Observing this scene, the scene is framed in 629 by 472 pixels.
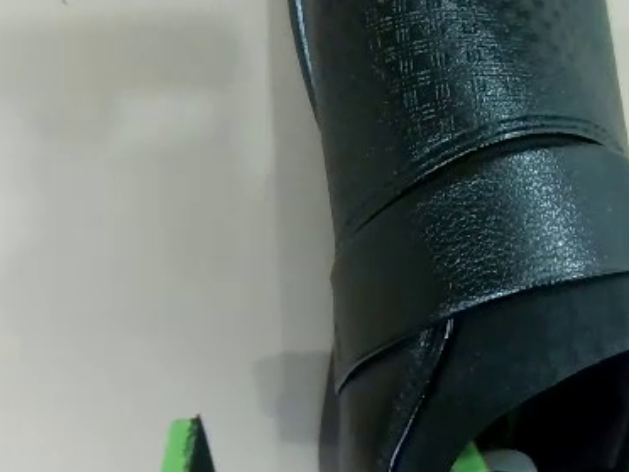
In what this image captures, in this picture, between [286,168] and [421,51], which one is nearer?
[421,51]

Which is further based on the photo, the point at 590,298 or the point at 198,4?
the point at 198,4

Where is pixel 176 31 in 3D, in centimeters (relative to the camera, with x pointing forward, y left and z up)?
(15.2, 3.5, 5.4)

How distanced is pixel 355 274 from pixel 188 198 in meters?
0.07

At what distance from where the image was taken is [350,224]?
0.386 ft

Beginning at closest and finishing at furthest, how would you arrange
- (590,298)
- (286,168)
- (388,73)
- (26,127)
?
(590,298) → (388,73) → (26,127) → (286,168)

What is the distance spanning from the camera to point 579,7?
0.12 metres

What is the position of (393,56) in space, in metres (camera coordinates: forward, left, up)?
(0.109, -0.015, 0.033)

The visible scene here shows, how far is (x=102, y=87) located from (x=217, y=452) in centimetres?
12.0

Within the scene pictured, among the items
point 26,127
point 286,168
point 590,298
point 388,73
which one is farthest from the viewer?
point 286,168

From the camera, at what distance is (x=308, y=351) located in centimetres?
19.0

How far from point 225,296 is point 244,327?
12 mm

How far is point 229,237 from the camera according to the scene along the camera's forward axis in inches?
6.79

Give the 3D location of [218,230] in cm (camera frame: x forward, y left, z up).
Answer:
(17.1, 2.7, 0.1)

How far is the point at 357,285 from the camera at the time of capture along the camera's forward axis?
0.11 meters

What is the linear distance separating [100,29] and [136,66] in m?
0.01

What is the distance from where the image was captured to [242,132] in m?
0.16

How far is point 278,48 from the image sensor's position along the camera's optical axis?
0.525 ft

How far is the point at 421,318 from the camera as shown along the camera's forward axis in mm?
98

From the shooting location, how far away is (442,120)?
102 mm

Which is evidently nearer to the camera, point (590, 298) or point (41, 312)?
point (590, 298)

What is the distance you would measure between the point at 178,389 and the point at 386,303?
0.10 m

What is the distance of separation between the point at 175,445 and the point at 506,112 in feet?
0.29
